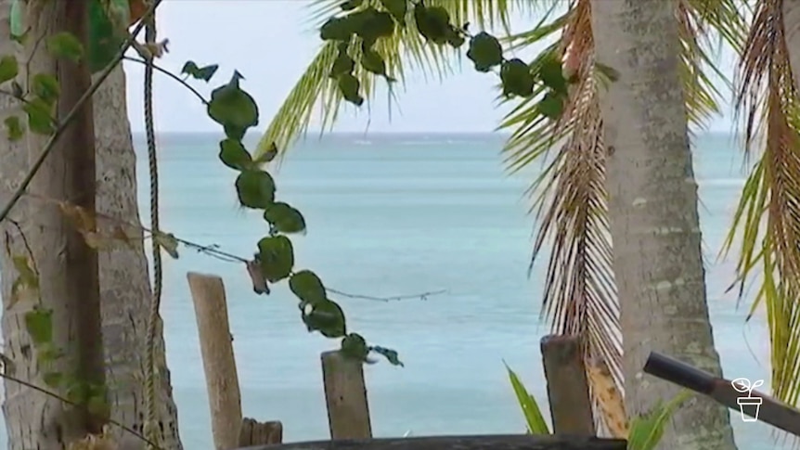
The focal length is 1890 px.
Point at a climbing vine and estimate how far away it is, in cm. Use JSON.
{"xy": [276, 217], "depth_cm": 275.0}
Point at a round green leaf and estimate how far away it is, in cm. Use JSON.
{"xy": [233, 107], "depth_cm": 265.6}
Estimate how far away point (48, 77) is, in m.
2.729
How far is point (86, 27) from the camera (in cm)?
261.4
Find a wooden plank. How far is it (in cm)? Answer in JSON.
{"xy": [567, 385], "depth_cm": 466.7}
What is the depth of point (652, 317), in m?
6.291
